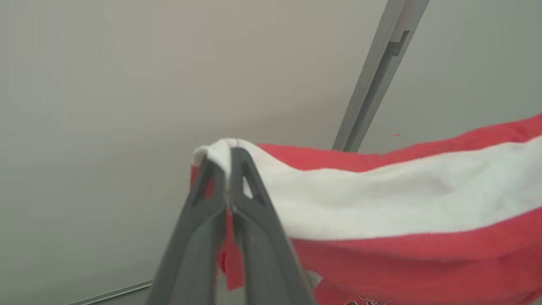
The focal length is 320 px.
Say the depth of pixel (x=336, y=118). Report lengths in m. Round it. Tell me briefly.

Measured from the camera, pixel (x=336, y=118) is 0.42 m away.

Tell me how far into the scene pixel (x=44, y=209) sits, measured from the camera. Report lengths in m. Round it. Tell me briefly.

Pixel (x=44, y=209) lies at roughly 0.32 m from the camera.

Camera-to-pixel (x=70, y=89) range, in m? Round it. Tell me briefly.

The camera is separated from pixel (x=70, y=89) by 0.24 m.

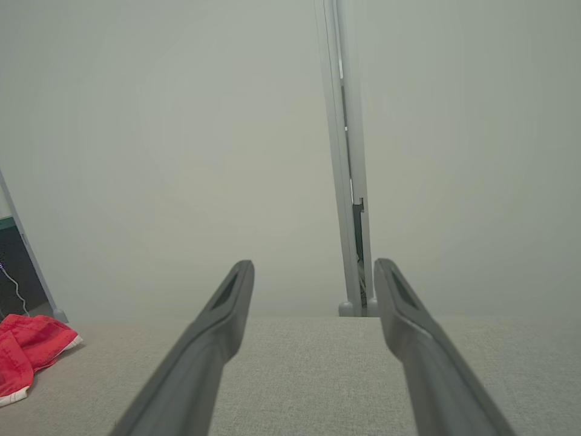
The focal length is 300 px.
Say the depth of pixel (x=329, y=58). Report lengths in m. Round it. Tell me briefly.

Measured from the camera, pixel (x=329, y=58) is 0.59 m away.

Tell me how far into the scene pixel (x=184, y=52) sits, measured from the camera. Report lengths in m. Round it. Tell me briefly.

Pixel (x=184, y=52) lies at roughly 0.65 m from the camera.

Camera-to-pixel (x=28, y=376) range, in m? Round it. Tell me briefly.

The camera is separated from pixel (x=28, y=376) by 0.40 m.

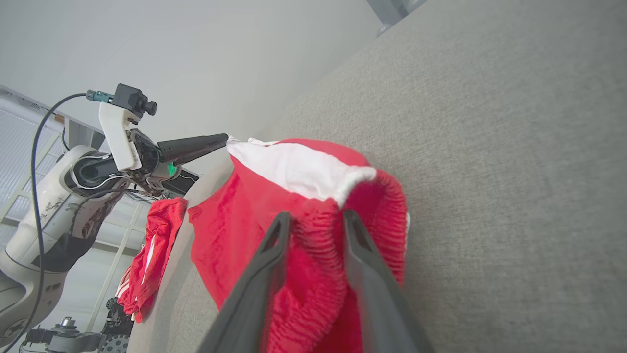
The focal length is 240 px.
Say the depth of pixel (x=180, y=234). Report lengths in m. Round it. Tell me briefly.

Measured from the camera, pixel (x=180, y=234) is 0.44 m away.

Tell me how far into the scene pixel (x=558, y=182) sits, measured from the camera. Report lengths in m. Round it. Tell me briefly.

Pixel (x=558, y=182) lies at roughly 0.10 m from the camera.

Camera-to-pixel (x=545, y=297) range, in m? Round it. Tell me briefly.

The camera is separated from pixel (x=545, y=297) by 0.08 m.

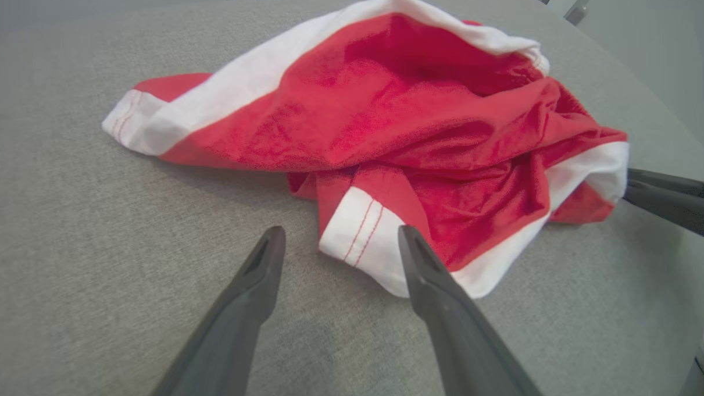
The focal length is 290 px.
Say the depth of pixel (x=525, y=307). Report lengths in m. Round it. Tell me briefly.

Measured from the camera, pixel (x=525, y=307) is 0.17 m away.

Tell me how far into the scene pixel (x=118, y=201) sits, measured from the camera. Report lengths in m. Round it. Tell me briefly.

Pixel (x=118, y=201) lies at roughly 0.13 m from the camera.

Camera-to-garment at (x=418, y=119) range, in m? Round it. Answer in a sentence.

The camera is separated from the garment at (x=418, y=119) by 0.13 m.

